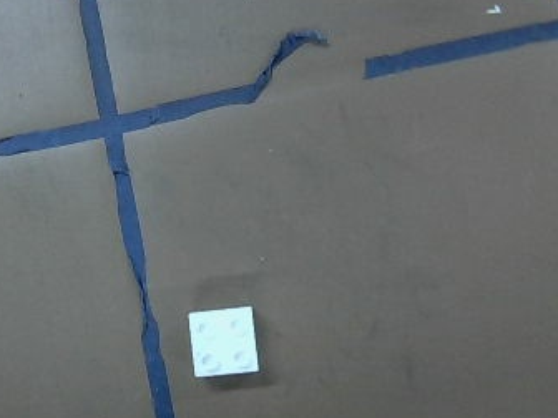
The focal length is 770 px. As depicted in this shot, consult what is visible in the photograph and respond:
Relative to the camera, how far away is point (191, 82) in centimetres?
40.6

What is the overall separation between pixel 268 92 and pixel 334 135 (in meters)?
0.041

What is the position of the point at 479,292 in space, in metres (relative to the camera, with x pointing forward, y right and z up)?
(0.394, 0.099, -0.042)

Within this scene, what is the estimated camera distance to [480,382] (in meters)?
0.389

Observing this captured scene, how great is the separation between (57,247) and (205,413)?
0.385 ft

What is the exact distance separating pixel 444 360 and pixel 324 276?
73 mm

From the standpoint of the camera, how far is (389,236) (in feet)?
1.303

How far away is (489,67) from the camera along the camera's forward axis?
40.5cm

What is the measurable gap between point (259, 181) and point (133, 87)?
0.084 meters

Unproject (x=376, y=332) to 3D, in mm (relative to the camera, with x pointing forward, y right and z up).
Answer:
(392, 49, -63)

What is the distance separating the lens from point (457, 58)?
0.405m

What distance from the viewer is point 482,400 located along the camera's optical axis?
389mm

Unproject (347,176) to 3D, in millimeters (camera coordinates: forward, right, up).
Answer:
(400, 35, 16)

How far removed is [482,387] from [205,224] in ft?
0.530

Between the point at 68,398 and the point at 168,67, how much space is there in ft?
0.601

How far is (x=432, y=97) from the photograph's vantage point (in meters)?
0.404

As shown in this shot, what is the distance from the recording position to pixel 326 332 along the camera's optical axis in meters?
0.393

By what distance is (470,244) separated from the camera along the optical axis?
396 mm
